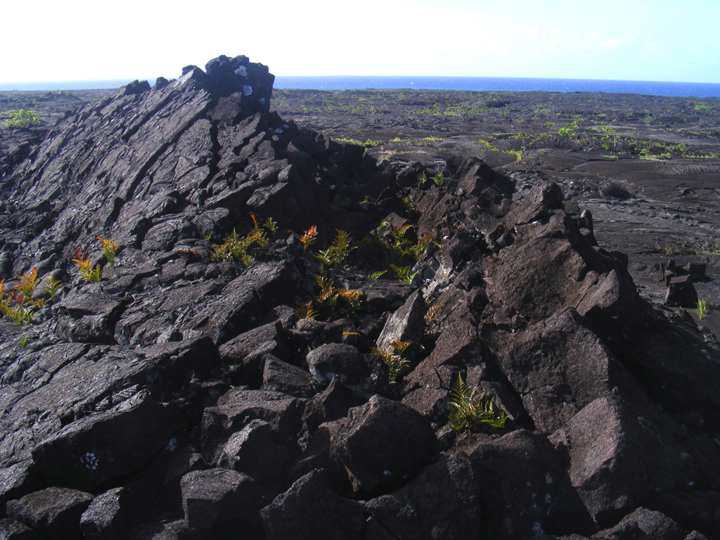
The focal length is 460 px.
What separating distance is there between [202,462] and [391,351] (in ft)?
9.13

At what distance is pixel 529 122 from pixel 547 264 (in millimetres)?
57089

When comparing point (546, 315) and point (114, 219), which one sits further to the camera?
point (114, 219)

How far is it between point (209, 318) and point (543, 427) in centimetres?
512

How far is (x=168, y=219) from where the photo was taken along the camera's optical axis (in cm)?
1141

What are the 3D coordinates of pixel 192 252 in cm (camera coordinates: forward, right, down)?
(970, -352, -36)

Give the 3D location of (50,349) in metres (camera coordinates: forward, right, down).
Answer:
(7.46, -5.00, 1.29)

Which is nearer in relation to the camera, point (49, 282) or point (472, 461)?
point (472, 461)

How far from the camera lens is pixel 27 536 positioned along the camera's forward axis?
13.6 ft

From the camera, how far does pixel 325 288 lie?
8.55 m

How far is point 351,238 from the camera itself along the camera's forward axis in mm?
12602

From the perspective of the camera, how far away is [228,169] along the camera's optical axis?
13.3 meters

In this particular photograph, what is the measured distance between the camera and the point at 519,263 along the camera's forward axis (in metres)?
6.88

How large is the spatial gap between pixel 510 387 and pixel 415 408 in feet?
3.77

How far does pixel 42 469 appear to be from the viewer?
475 cm

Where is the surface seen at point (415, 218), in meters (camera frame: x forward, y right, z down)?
(14.05, 1.70, -1.57)

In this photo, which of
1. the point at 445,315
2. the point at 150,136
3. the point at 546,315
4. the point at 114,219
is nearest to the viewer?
the point at 546,315

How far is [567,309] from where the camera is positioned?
5.32 m

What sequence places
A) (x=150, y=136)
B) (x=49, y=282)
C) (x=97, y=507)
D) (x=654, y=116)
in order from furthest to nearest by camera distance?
(x=654, y=116), (x=150, y=136), (x=49, y=282), (x=97, y=507)

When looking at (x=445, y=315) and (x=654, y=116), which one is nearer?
(x=445, y=315)

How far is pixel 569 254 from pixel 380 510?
433cm

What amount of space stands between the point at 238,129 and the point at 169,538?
1395 cm

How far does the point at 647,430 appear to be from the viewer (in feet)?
14.5
